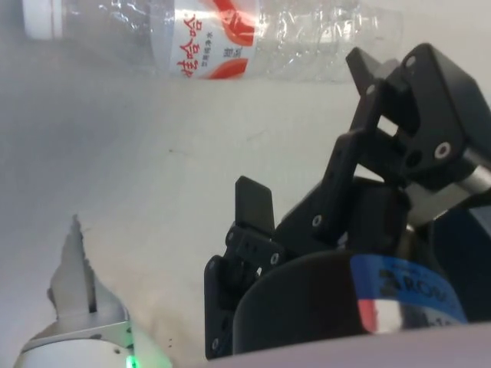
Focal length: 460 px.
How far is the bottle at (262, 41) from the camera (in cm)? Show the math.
Real size ≈ 19.6 cm
Endpoints: (79, 41), (399, 41)
Size in the image = 399 − 79 = 320 px
Distance = focal length × real size / size in the image = 460 × 19.6 / 320 = 28.2 cm
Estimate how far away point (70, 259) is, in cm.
44.3
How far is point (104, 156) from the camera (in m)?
0.37
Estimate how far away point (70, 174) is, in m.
0.37
